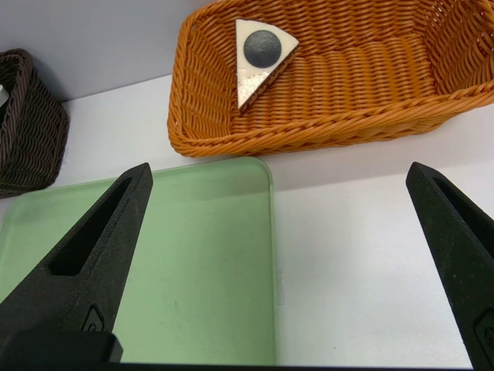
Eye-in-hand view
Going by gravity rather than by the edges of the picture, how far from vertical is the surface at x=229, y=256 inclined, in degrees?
approx. 89 degrees
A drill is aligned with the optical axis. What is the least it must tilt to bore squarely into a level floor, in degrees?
approx. 31 degrees
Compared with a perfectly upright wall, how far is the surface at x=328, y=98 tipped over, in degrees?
approx. 88 degrees
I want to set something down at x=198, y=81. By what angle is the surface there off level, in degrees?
approx. 72 degrees
